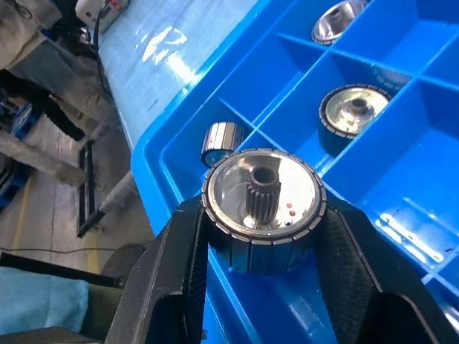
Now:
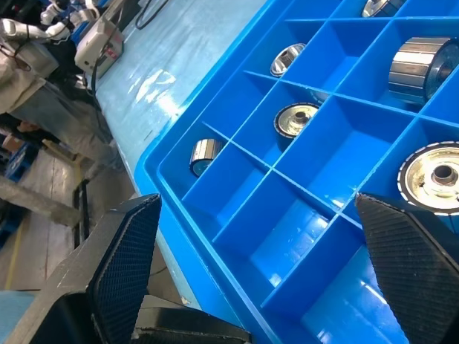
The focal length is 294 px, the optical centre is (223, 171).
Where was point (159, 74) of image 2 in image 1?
[168, 32]
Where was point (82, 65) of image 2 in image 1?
[84, 16]
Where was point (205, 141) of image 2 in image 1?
[223, 125]
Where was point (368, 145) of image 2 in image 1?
[454, 154]
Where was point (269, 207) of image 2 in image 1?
hidden
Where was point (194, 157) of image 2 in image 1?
[207, 145]
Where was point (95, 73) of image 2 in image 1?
[98, 27]
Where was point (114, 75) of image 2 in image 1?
[119, 30]
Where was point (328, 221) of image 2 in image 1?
hidden
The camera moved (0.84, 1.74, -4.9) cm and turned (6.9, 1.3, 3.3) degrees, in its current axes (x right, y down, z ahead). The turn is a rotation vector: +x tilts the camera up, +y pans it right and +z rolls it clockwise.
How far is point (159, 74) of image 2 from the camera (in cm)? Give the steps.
In image 1: (168, 32)
Lens distortion: small
Corrected for the turn = (168, 32) rotated by (-6.9, -1.3, -3.3) degrees = (157, 76)
Disparity in x = 157 - 159 = -2 px, too small to triangulate
Estimated depth ≈ 47.3 cm
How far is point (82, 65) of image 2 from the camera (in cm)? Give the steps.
In image 1: (84, 16)
Lens distortion: small
Corrected for the turn = (84, 16) rotated by (-6.9, -1.3, -3.3) degrees = (76, 65)
Disparity in x = 76 - 82 = -6 px, too small to triangulate
Estimated depth ≈ 67.2 cm
